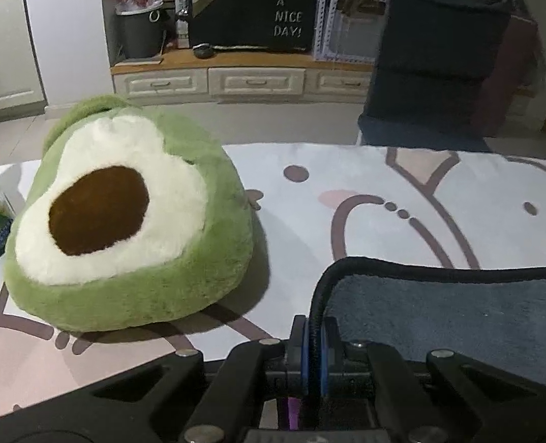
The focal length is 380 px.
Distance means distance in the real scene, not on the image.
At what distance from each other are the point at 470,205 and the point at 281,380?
0.314 metres

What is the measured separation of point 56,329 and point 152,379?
0.659ft

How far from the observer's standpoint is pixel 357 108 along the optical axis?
189.8 cm

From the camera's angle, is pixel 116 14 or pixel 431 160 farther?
pixel 116 14

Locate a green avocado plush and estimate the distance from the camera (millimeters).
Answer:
[129,222], 199 millimeters

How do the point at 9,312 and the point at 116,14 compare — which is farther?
the point at 116,14

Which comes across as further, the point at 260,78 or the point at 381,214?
the point at 260,78

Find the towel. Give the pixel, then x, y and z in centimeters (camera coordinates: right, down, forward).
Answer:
[495,323], at (13.1, 6.1, 19.2)

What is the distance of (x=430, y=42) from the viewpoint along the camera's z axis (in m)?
0.854

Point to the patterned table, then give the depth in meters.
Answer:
[368,181], 0.353 meters

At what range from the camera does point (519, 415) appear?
0.054m

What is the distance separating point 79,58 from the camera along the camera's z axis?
1.603m

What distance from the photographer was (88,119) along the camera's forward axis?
0.261 m

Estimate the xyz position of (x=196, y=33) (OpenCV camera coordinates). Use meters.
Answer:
(-0.391, -0.917, 1.680)

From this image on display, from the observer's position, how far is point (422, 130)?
39.40 inches

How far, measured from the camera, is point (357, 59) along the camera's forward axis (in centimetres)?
174.4

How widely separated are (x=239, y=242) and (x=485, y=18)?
3.268ft

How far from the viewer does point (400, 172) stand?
1.200 feet

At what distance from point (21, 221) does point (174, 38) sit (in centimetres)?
190.7

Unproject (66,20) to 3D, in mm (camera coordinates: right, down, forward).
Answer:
(-1018, -963, 1442)
